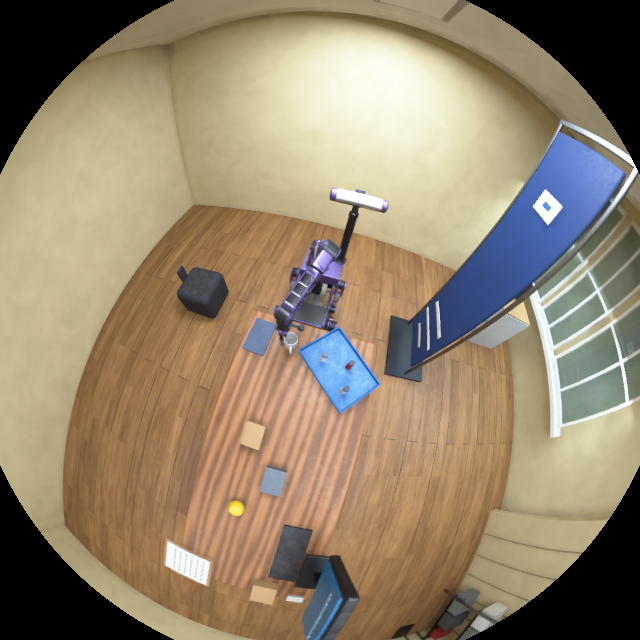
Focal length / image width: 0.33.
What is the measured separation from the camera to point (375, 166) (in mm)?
1992

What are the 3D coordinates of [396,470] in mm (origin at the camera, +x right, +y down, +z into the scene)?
(728, 1431, 1568)

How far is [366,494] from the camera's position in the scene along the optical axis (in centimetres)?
144.0

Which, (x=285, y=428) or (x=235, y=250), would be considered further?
(x=235, y=250)

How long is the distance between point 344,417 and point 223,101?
3.496 meters

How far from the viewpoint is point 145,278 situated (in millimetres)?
2162

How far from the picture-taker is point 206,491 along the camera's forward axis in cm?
77.7

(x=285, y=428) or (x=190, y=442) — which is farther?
(x=190, y=442)

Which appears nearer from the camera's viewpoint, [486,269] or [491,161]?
[486,269]

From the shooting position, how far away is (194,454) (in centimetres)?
141.0

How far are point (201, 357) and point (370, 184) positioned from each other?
2.769 meters

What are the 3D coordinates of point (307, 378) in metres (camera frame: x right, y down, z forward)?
(-0.071, 0.334, 1.178)

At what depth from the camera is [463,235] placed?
237.9cm

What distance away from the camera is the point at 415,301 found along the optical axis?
250.8 centimetres

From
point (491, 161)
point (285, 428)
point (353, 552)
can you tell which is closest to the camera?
point (285, 428)

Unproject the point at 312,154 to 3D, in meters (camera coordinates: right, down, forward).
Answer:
(-0.091, -2.011, 2.026)

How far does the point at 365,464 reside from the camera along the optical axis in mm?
1584

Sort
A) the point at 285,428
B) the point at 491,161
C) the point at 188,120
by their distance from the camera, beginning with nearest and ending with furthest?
the point at 285,428 → the point at 491,161 → the point at 188,120

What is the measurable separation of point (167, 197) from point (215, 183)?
80.4 centimetres

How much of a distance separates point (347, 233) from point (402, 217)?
183.6 cm

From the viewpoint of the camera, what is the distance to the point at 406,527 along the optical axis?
1.253m

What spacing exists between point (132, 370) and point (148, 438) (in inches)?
29.96

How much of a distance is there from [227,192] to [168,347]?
2471 mm
